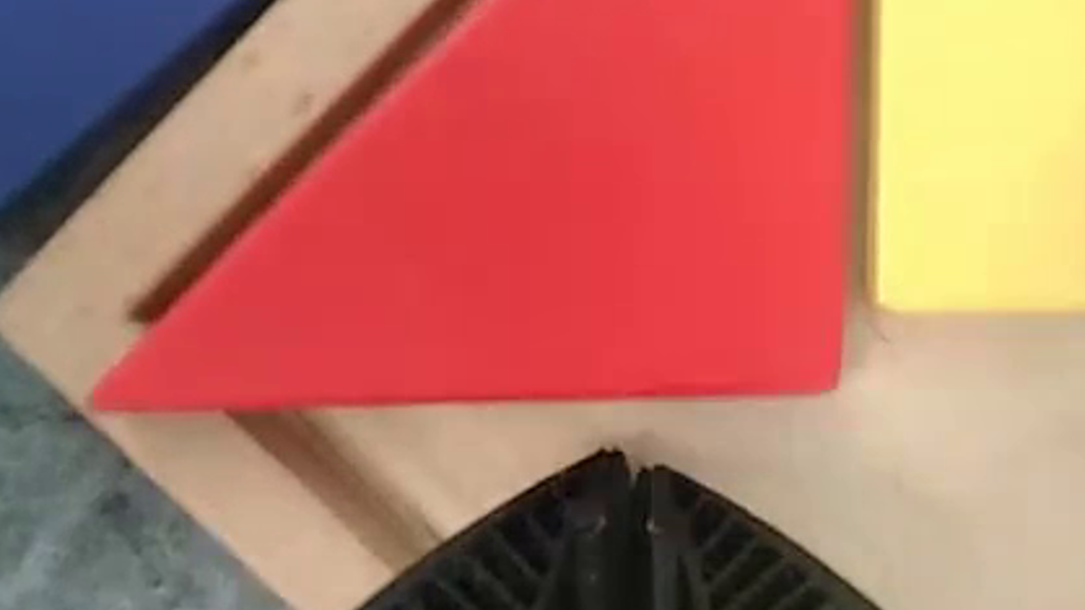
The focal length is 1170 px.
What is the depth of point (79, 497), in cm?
13.0
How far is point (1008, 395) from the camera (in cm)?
13.4
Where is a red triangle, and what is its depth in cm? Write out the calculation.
Position in the image: (587, 203)
Endpoints: (461, 26), (821, 385)
Size in the image = √((821 - 461)² + (385 - 26)²) = 508 px
True size ≈ 5.4 cm
Distance from the camera = focal length × true size / size in the image = 1170 × 5.4 / 508 = 12.4 cm
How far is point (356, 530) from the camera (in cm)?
12.9
